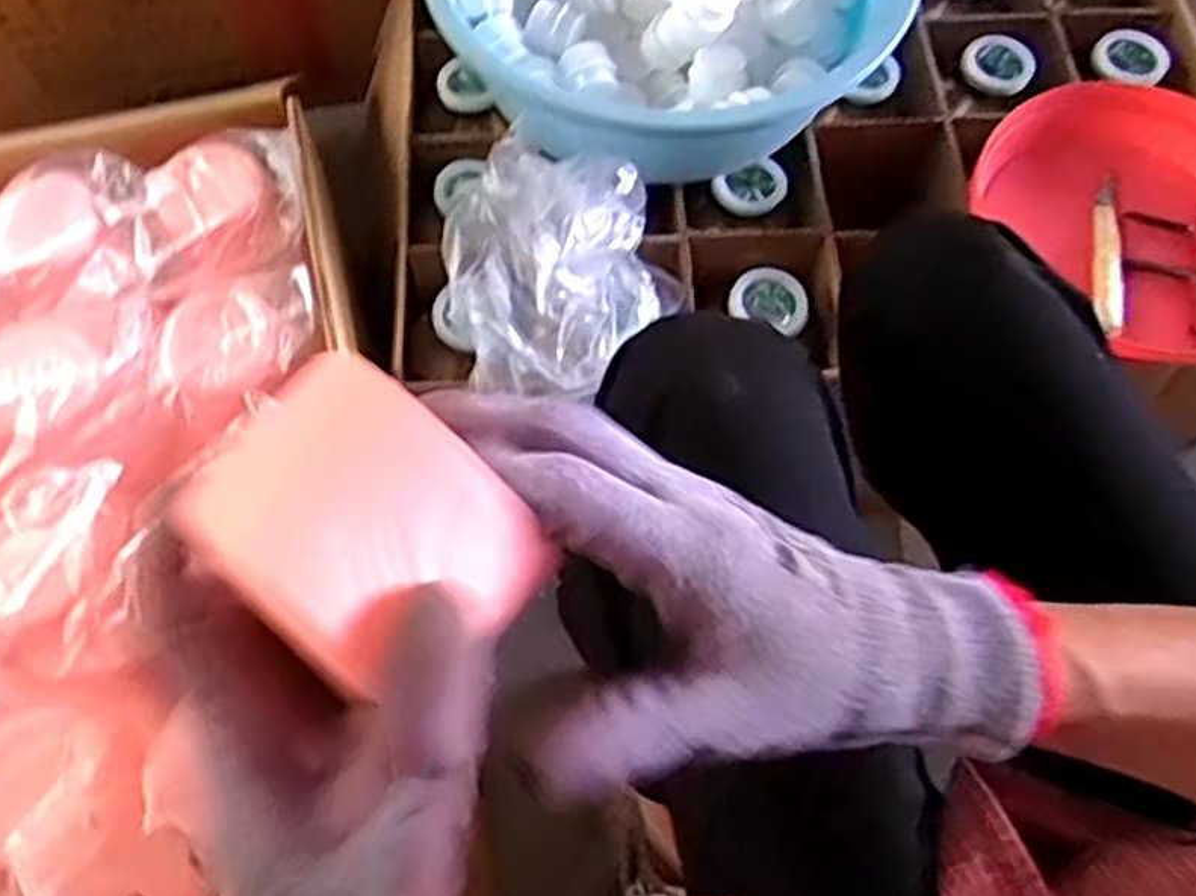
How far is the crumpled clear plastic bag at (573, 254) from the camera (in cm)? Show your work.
Edges: (513, 137), (513, 394)
Actual size ≈ 18.9 cm
Apparent size = 394 - 137 = 257 px
Focal length ≈ 980 px
Distance from the camera = focal length · actual size / apparent size = 980 · 18.9 / 257 = 72.1 cm
